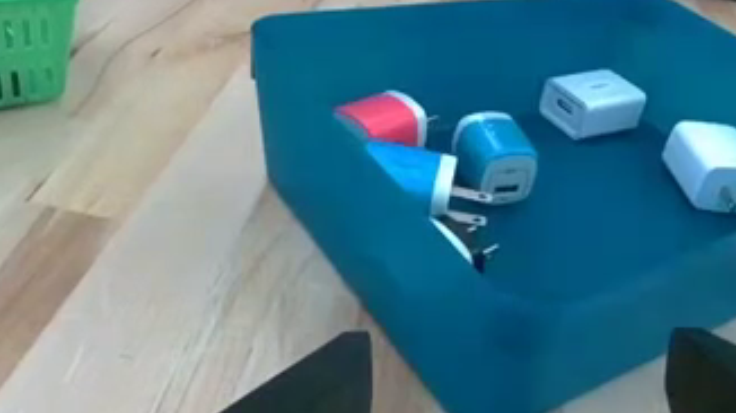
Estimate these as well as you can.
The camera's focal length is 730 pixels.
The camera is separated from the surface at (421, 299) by 23.2 centimeters.
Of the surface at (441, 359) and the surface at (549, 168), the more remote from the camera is the surface at (549, 168).
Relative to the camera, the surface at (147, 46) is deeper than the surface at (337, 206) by 15.5 centimeters.
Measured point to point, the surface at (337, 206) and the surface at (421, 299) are 5.6 centimeters apart.
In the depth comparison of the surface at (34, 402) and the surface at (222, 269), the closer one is the surface at (34, 402).
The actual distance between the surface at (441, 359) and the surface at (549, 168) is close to 17.0 centimeters.
